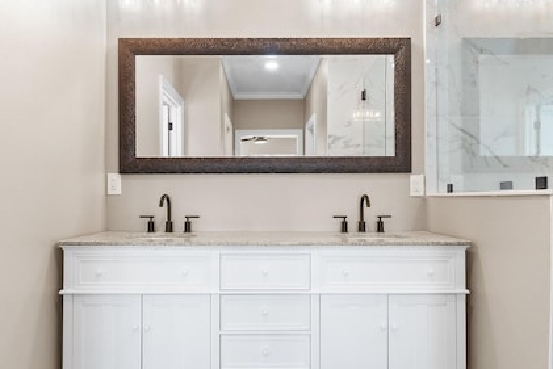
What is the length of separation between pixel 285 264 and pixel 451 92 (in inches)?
48.6

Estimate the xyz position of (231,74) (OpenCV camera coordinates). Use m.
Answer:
(-0.25, -0.62, 2.57)

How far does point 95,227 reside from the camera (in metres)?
2.41

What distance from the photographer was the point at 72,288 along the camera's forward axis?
1980mm

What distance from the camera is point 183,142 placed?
2.55 metres

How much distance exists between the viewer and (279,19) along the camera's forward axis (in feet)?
8.49

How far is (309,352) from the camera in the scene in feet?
6.58

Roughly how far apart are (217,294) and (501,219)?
4.00ft

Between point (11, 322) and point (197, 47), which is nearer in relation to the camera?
point (11, 322)

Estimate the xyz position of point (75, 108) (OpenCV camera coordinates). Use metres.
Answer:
(-0.97, -0.37, 2.17)

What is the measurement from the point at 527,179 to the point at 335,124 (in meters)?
1.09

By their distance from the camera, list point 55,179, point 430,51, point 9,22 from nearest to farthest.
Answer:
point 9,22, point 55,179, point 430,51

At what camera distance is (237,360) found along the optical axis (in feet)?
6.53

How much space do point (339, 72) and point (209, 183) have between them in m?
0.96

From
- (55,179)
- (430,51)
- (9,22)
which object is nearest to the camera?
(9,22)

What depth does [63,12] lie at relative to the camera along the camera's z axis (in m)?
2.06

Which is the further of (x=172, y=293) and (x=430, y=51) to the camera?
(x=430, y=51)

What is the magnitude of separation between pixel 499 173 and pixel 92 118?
197 cm

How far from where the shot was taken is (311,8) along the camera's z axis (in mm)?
2591

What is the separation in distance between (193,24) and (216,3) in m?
0.17

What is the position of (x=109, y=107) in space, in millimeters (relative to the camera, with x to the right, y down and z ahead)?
(-949, -439, 2567)

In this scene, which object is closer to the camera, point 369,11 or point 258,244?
point 258,244

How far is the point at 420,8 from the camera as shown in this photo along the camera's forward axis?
2.60 metres
